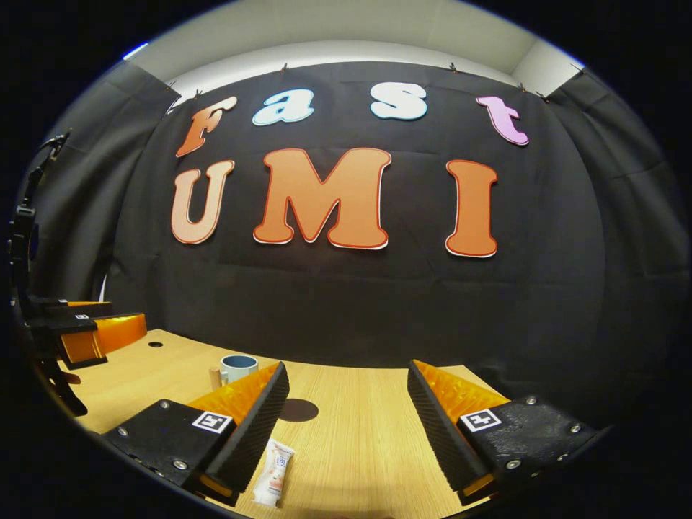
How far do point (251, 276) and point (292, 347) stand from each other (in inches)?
9.12

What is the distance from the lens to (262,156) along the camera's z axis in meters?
0.520

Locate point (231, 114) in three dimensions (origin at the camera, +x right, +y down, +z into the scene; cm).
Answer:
(-36.6, -52.9, 52.7)

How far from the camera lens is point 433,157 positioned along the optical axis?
0.456 meters

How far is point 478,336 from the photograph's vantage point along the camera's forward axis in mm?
488

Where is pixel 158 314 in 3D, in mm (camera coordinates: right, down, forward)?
(-682, 219, 604)

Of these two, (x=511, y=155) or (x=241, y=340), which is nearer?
(x=511, y=155)

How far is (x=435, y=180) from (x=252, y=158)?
1.527 feet

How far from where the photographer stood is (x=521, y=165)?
0.412 m

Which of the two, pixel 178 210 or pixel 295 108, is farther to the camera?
pixel 178 210

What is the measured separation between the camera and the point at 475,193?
0.451 meters

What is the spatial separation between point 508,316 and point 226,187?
850 mm

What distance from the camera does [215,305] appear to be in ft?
1.882

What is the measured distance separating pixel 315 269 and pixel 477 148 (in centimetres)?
52.4

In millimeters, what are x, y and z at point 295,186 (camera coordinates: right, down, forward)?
(-118, -196, 511)

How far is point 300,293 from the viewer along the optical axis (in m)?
0.538

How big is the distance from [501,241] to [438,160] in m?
0.260

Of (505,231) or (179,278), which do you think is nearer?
(505,231)

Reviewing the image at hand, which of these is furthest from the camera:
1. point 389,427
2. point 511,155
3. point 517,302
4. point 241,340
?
point 241,340

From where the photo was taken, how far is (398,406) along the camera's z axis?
329mm

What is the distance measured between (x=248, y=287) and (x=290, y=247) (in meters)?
0.168

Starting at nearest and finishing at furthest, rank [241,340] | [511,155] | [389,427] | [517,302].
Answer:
[389,427] < [511,155] < [517,302] < [241,340]

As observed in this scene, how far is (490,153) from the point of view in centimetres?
42.8
